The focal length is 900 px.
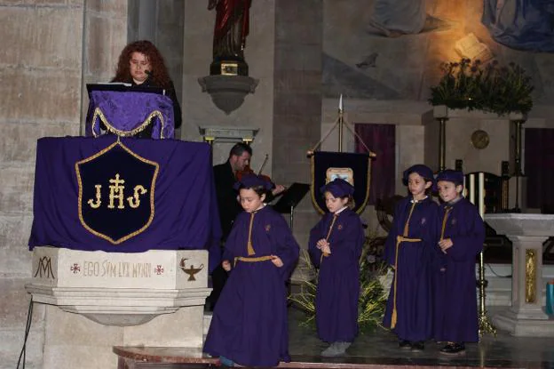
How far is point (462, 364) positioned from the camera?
23.6 feet

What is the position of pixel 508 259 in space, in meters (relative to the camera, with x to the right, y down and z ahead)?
(3.47, 1.12, 13.45)

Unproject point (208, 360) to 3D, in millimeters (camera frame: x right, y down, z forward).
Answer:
(-523, 1336, 6805)

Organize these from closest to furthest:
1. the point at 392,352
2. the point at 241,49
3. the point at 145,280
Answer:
1. the point at 145,280
2. the point at 392,352
3. the point at 241,49

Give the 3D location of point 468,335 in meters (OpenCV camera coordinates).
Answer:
(1.70, 1.34, 7.98)

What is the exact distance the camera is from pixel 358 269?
782cm

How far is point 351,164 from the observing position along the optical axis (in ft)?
31.9

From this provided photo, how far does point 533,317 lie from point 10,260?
5.34m

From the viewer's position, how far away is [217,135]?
1523 cm

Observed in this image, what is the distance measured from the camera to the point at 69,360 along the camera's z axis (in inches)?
276

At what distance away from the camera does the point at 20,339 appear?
7.30 metres

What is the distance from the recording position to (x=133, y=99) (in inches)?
262

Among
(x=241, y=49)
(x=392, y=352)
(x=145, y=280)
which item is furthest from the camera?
(x=241, y=49)

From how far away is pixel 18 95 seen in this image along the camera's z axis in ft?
24.2

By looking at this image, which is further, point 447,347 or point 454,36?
point 454,36

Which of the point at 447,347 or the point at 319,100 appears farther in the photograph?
the point at 319,100

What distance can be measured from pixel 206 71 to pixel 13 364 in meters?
9.89

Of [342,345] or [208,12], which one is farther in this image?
[208,12]

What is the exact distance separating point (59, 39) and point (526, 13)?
12.7 m

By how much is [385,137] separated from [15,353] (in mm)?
11624

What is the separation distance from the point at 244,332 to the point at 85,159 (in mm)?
1758

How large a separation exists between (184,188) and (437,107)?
35.1ft

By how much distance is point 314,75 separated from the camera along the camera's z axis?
54.4 ft
